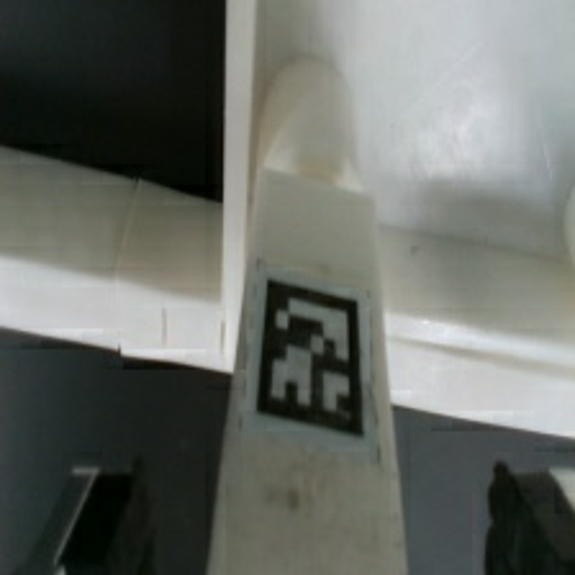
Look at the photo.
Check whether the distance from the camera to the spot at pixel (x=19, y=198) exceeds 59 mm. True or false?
True.
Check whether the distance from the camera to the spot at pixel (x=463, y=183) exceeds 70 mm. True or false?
True.
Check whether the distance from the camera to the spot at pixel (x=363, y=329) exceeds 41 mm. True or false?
True.
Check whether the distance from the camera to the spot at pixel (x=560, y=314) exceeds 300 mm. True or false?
False.
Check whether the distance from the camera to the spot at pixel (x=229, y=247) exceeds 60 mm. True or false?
True.
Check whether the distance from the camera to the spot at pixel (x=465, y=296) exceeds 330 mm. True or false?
False.
